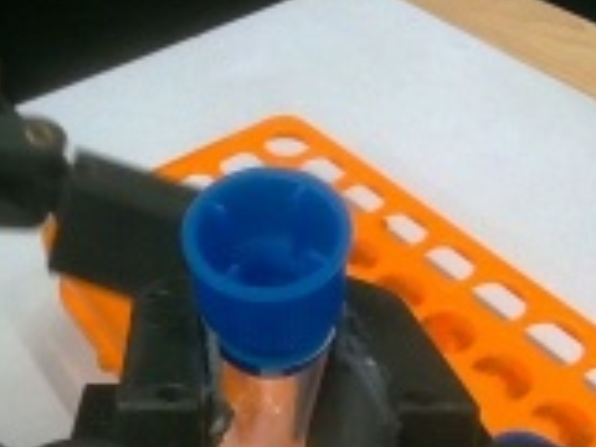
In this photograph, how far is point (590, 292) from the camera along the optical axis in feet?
1.13

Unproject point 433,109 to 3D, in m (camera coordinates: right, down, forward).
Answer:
(0.069, -0.058, 0.446)

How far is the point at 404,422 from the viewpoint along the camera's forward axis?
7.2 cm

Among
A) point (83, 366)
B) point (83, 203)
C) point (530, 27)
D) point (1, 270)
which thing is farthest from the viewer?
point (530, 27)

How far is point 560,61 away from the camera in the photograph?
518 mm

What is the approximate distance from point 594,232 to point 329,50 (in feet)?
0.64

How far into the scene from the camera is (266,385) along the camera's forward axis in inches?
3.12

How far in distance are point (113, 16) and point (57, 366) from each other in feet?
3.12

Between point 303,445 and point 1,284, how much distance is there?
0.28m

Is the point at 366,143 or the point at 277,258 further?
the point at 366,143

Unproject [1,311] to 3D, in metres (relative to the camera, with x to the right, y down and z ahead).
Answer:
(-0.127, 0.037, 0.331)

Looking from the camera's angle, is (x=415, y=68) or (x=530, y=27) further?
(x=530, y=27)

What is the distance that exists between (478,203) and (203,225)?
33.2cm

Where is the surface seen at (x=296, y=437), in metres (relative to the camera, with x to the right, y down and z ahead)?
(0.000, 0.023, 0.087)

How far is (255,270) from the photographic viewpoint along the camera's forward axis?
73 mm

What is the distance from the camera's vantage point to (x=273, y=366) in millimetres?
76

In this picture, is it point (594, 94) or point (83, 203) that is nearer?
point (83, 203)

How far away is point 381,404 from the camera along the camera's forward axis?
2.94 inches

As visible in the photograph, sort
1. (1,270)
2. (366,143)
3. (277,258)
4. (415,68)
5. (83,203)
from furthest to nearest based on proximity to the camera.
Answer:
(415,68) > (366,143) > (1,270) > (83,203) > (277,258)

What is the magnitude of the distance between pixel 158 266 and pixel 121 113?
0.31 metres

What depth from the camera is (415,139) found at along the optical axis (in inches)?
16.74

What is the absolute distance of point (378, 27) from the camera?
0.51 meters
